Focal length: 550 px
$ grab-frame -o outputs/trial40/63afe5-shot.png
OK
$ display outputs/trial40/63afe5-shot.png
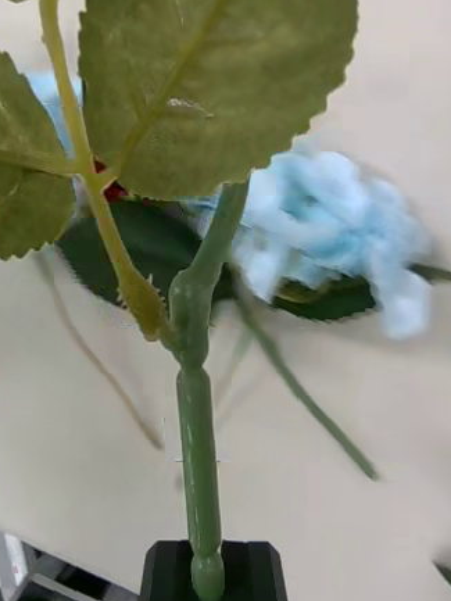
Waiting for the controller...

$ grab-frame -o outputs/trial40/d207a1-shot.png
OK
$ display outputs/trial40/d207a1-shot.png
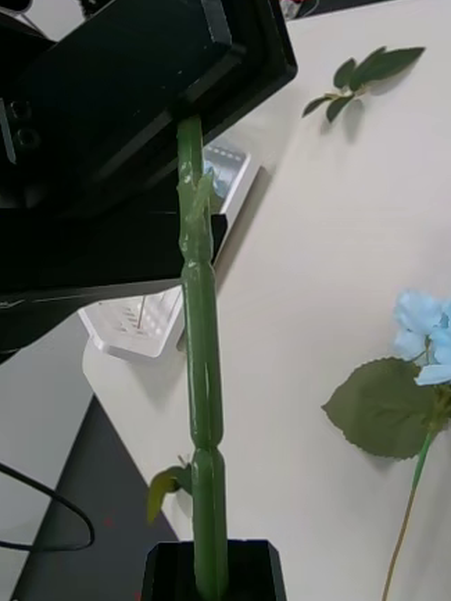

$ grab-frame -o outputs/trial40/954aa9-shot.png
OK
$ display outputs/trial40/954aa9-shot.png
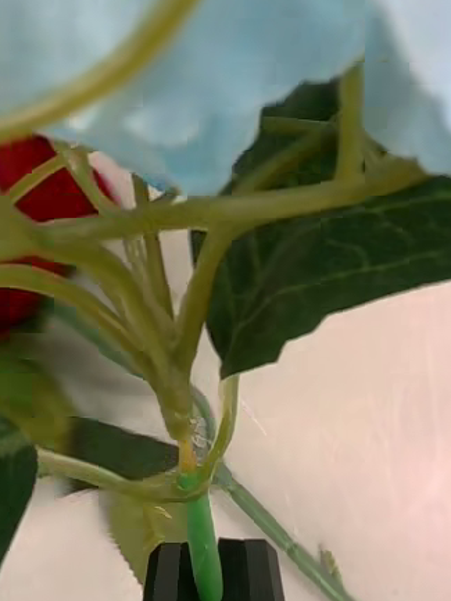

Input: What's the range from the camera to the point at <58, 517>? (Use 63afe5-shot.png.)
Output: 0.51 metres.
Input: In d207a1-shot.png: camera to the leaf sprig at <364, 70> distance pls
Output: 0.65 metres.
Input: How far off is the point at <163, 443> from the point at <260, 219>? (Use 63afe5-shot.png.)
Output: 0.23 metres.
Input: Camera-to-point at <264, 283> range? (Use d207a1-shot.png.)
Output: 0.71 metres.
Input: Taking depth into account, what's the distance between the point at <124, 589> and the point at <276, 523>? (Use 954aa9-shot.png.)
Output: 0.06 metres.
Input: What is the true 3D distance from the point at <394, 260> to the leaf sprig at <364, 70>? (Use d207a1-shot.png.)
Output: 0.26 metres.
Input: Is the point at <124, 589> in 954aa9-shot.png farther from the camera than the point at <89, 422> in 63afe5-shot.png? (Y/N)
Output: N.
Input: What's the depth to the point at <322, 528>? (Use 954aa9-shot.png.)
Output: 0.20 metres.
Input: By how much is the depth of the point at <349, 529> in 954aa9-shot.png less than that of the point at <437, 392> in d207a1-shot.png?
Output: 0.24 metres.
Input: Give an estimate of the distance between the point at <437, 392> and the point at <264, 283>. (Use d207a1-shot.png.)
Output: 0.31 metres.
